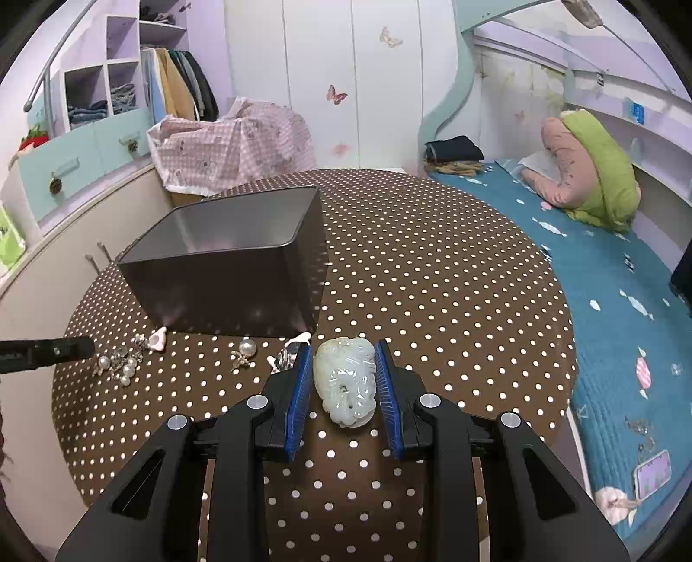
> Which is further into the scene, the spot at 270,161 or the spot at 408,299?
Probably the spot at 270,161.
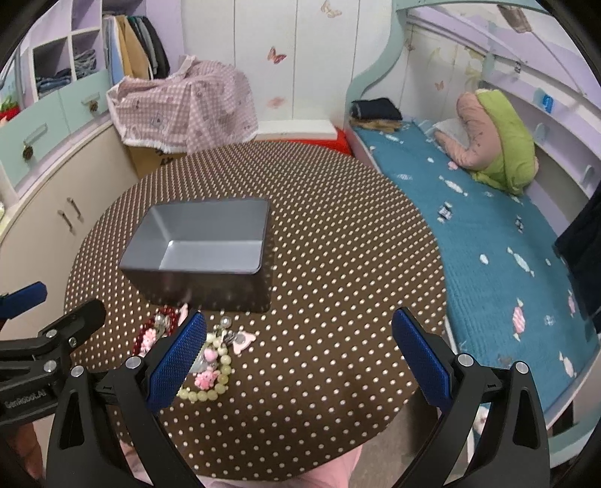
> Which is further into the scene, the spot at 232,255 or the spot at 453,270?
Probably the spot at 453,270.
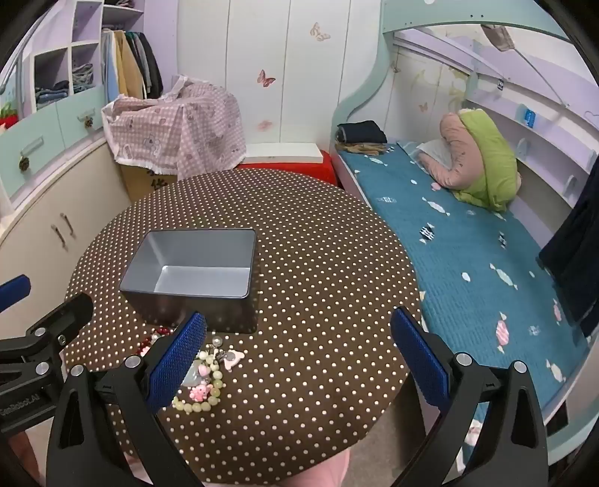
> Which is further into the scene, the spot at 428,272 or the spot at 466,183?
Probably the spot at 466,183.
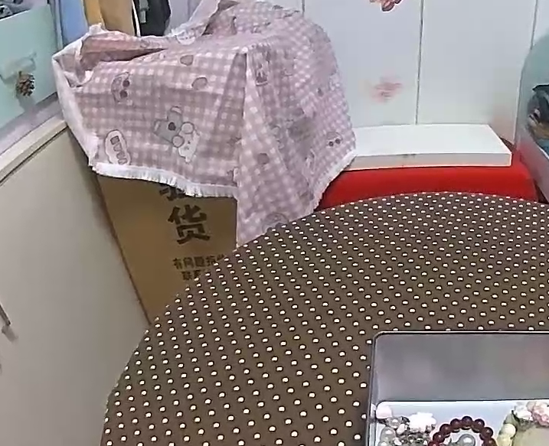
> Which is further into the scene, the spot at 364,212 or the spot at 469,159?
Probably the spot at 469,159.
